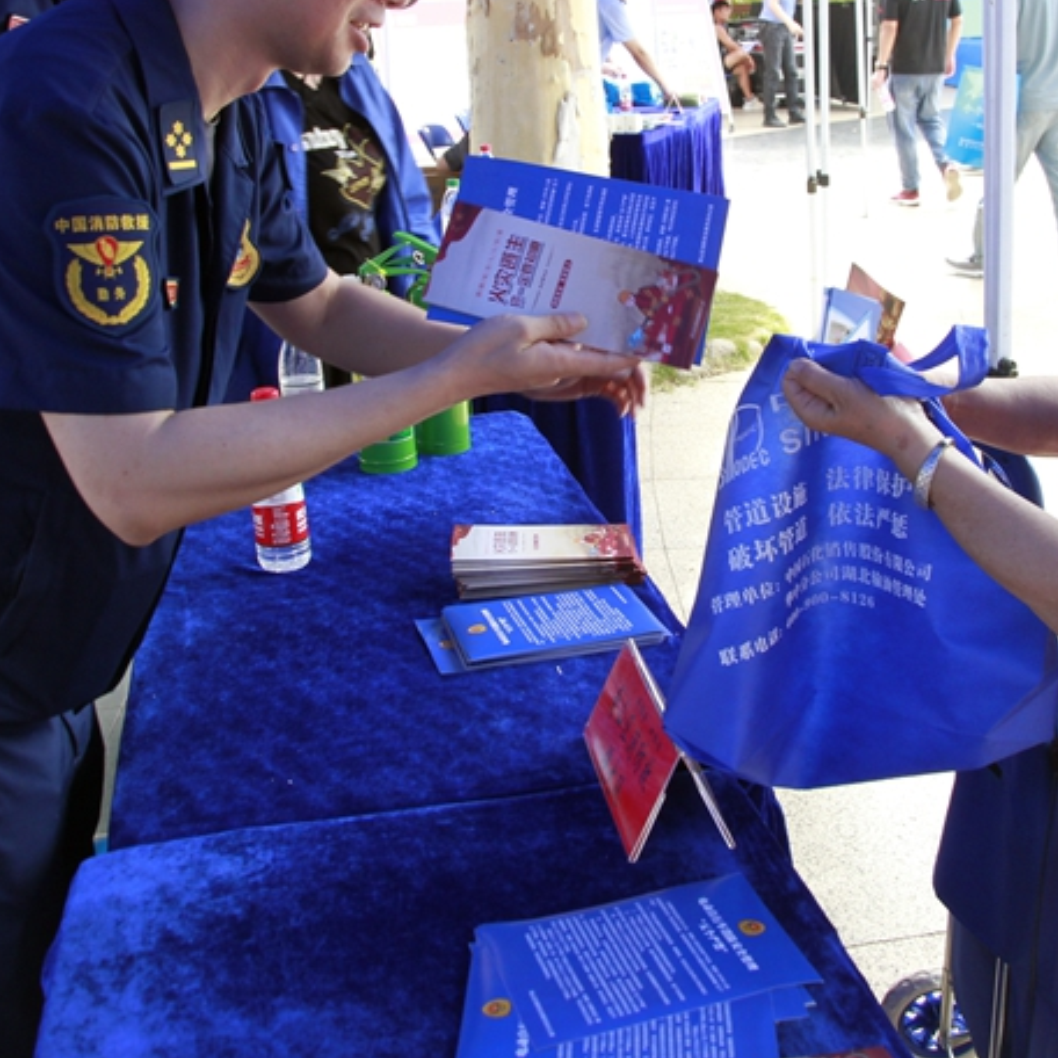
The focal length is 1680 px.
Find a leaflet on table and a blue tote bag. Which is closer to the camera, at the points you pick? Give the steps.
Leaflet on table: pixel (641, 959), depth ~ 120.5 cm
Blue tote bag: pixel (850, 602), depth ~ 135.3 cm
Depths: 120.5 < 135.3
Closer: leaflet on table
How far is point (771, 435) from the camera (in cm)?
142.9
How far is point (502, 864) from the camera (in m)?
1.343
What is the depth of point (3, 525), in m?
1.405
